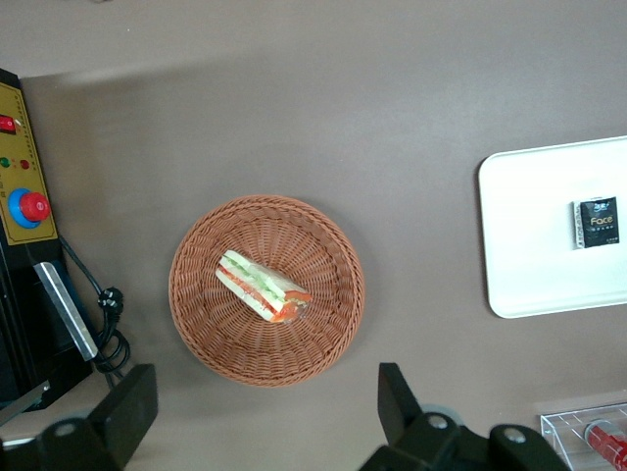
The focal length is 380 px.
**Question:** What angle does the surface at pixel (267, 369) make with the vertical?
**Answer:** around 41°

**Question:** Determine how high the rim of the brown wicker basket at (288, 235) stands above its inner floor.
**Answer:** around 5.3 cm

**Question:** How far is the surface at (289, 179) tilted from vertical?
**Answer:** around 90°

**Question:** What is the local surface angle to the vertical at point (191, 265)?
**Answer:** around 34°

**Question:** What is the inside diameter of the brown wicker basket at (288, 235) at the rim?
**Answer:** around 26.5 cm

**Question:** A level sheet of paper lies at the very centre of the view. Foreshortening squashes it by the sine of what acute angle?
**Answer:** around 84°

